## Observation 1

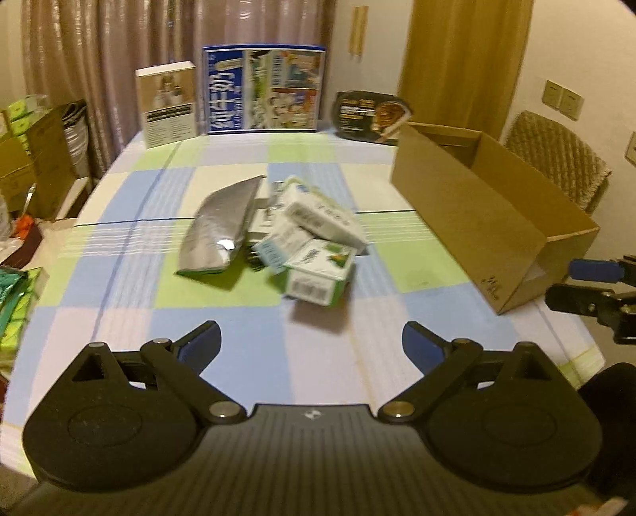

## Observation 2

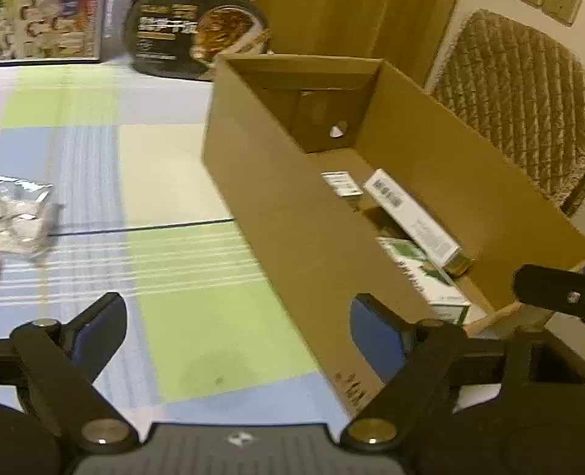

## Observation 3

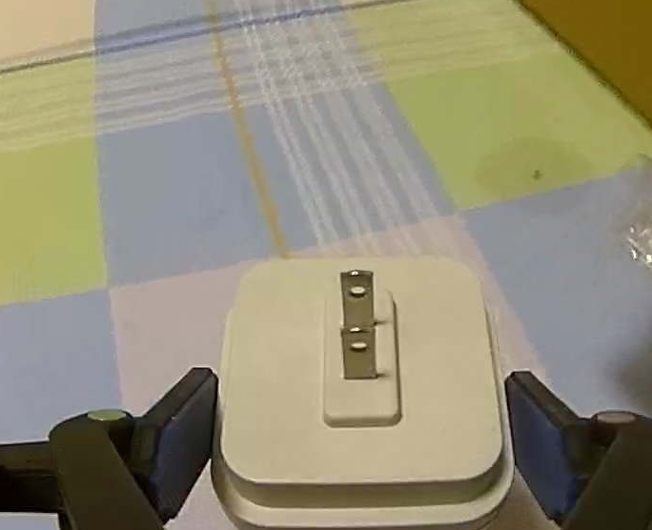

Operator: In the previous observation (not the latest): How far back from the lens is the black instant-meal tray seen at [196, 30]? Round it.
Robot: Looking through the camera, the black instant-meal tray seen at [196, 30] is about 23 inches away.
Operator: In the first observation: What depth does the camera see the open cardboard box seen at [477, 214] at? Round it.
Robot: The open cardboard box seen at [477, 214] is at a depth of 14 inches.
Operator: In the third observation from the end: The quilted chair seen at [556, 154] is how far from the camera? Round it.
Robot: Looking through the camera, the quilted chair seen at [556, 154] is about 26 inches away.
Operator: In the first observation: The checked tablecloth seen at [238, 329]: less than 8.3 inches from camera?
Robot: No.
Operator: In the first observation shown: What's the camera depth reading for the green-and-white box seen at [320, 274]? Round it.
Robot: By my estimate, the green-and-white box seen at [320, 274] is 10 inches from the camera.
